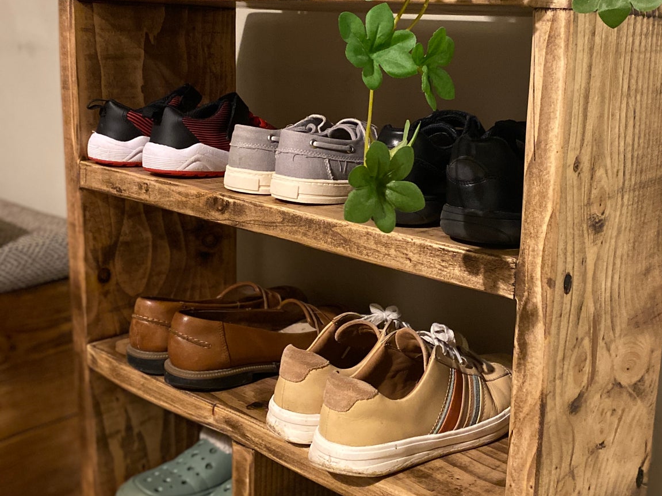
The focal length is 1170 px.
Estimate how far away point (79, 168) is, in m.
1.344
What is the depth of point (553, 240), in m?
0.956
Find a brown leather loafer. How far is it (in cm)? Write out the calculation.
Pixel: (167, 309)
Endpoints: (127, 344), (296, 287)
Size in the image = sqrt((296 - 127)^2 + (344 - 287)^2) = 178 px
Real size ≈ 20.0 cm
Depth = focal length * real size / size in the image = 1170 * 20.0 / 178 = 131.5 cm
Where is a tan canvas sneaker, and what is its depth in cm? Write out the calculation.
Pixel: (411, 404)
Endpoints: (312, 442), (509, 369)
Size in the image = sqrt((509 - 312)^2 + (442 - 369)^2) = 210 px
Real size ≈ 20.2 cm
Depth = focal length * real size / size in the image = 1170 * 20.2 / 210 = 112.5 cm
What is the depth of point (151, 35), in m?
1.400
